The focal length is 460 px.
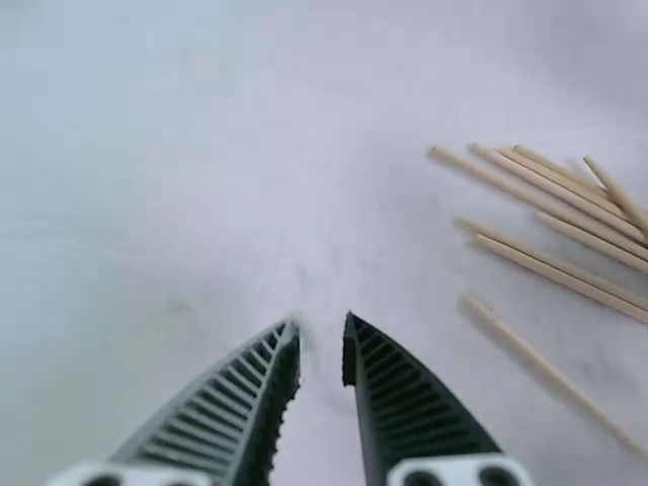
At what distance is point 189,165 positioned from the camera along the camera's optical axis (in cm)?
29.2

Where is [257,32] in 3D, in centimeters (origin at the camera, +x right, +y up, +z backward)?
(-4.9, 15.3, -33.3)

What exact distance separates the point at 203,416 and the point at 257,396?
0.041ft

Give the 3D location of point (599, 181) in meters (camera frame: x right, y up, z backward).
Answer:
(0.154, 0.035, -0.257)

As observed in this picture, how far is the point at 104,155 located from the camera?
0.302m

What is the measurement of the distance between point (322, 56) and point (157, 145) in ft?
0.418

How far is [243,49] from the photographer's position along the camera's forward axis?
328 mm

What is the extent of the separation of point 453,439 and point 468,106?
24.6 cm

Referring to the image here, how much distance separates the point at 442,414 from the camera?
92 mm

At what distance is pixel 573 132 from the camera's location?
0.272 metres

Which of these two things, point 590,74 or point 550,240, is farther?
point 590,74

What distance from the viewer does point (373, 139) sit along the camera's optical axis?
0.285 m

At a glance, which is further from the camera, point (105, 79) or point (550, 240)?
point (105, 79)

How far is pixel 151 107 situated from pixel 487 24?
236 millimetres

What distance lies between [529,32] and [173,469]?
0.331 meters

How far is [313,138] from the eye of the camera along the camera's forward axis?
0.290m

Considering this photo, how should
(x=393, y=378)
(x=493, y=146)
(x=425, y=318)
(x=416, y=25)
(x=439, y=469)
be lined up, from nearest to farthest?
(x=439, y=469)
(x=393, y=378)
(x=425, y=318)
(x=493, y=146)
(x=416, y=25)

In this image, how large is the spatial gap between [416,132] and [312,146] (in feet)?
0.215

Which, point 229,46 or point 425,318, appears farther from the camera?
point 229,46

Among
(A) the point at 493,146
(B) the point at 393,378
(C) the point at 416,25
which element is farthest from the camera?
(C) the point at 416,25

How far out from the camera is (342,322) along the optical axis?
0.240 m

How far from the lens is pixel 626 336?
22.3cm

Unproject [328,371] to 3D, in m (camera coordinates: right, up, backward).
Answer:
(0.002, -0.064, -0.231)
